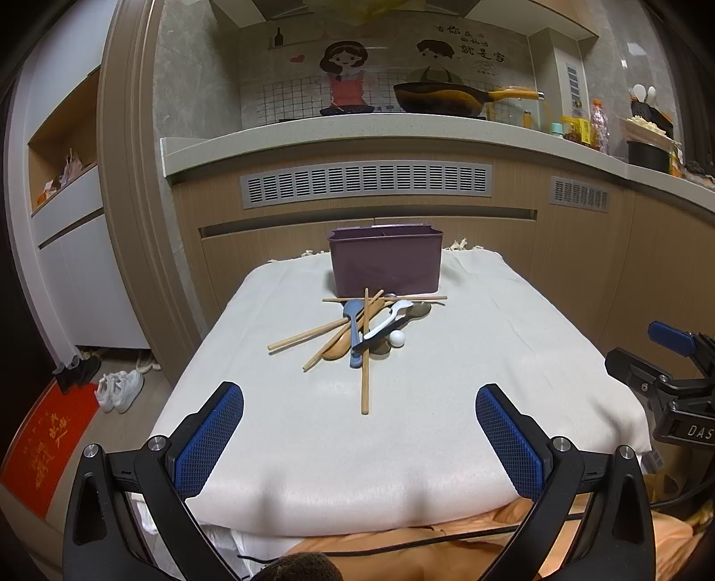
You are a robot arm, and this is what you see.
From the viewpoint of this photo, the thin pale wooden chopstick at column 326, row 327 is 38.2 cm away.
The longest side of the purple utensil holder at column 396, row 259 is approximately 17.8 cm.
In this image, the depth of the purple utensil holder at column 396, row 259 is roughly 43.6 cm.
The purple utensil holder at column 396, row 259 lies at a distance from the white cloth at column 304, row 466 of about 33.1 cm.
